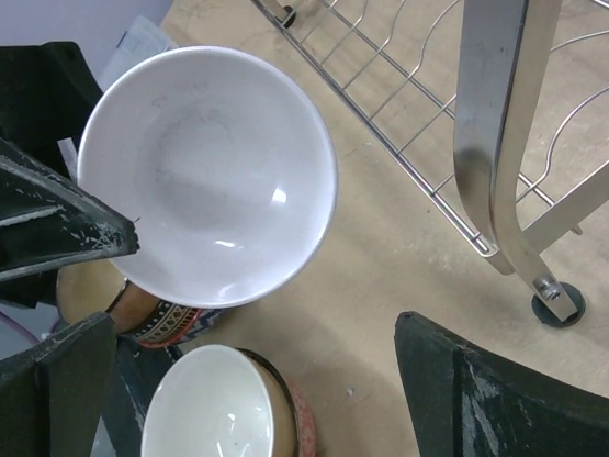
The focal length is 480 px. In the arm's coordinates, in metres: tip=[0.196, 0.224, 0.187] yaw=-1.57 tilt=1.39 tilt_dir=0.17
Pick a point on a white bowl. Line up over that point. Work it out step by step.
White bowl: at (207, 156)
Spot straight below the gripper: (466, 395)
Offset right in the image ≈ -0.043 m
Offset up in the image ≈ 0.093 m
Image right, in the arm's axes = (cos(yaw), sin(yaw)) = (cos(-1.57), sin(-1.57)) = (0.001, -1.000)
Image up, in the arm's axes = (-sin(yaw), cos(yaw)) = (1.000, 0.001)
Move = offset right × image right + offset up × image up = -0.043 × (0.001, -1.000) + 0.093 × (1.000, 0.001) = (0.093, 0.043) m
Goal = tip + move = (0.196, 0.224) + (0.093, 0.043) = (0.289, 0.267) m
Length of the move = √(0.093² + 0.043²) = 0.102 m
Already lined up (within 0.02 m)? 0.102 ≥ 0.02, so no
